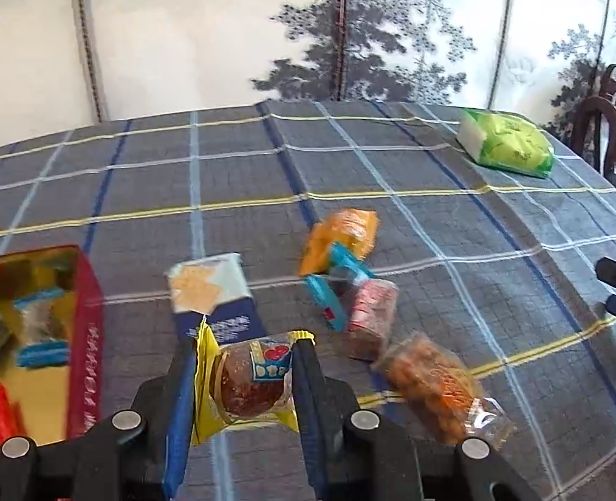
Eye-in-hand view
Prompt: Along the viewing direction, how far away is the plaid tablecloth located at 462,230 in centimeters?
Response: 37 centimeters.

Prompt: Find the yellow-wrapped round cake. Give the pixel, then the depth in centimeters.
Response: 246,378, 12 centimeters

Prompt: Camera-to-gold-lined red box range in centimeters?
Response: 19 centimeters.

Prompt: How far is pixel 22,149 from where the picture was taken in centimeters?
Response: 45 centimeters.

